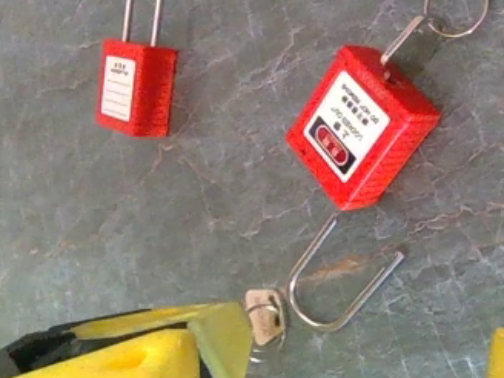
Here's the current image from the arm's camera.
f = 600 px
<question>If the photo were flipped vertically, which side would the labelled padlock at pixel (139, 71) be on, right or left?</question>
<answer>left</answer>
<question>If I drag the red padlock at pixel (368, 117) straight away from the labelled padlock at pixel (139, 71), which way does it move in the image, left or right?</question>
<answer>right</answer>
